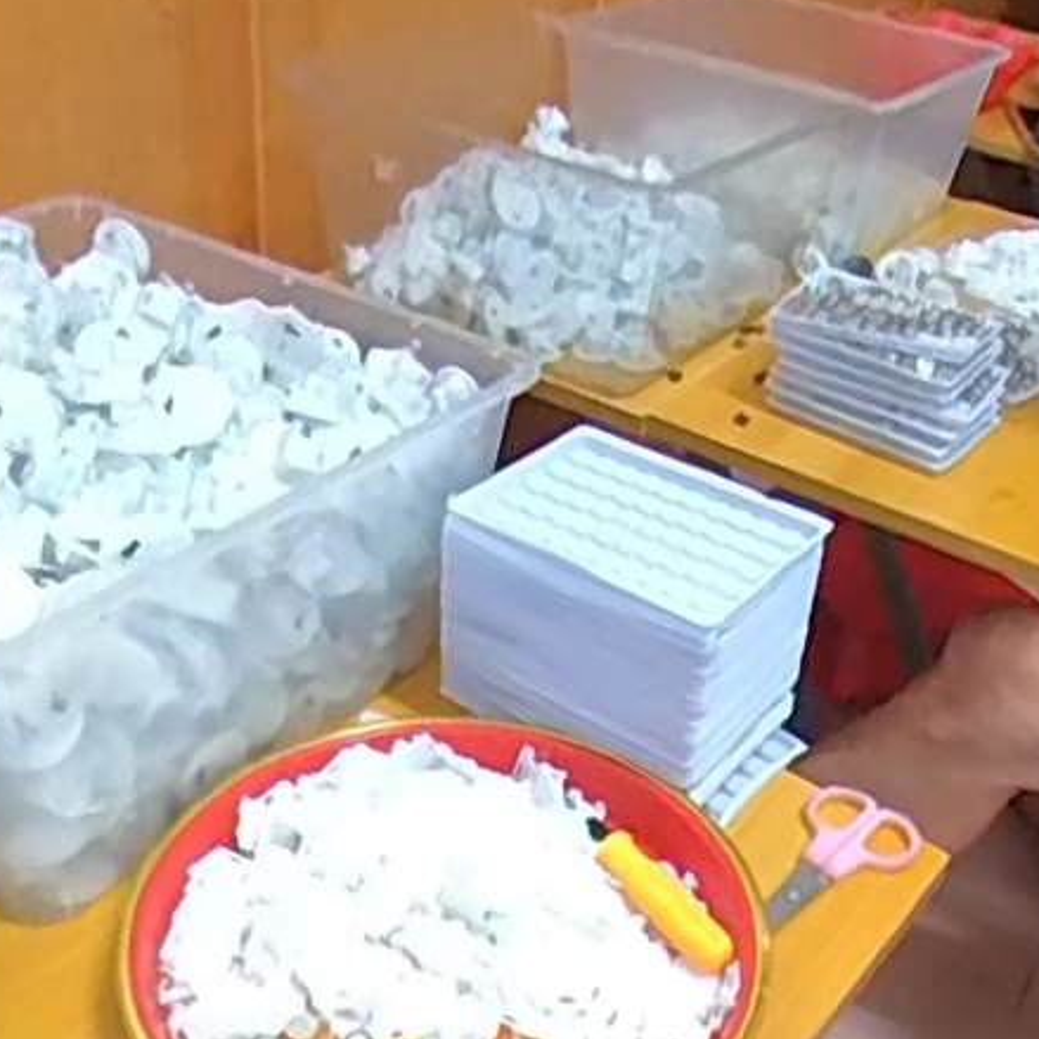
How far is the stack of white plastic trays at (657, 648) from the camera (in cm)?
59.4
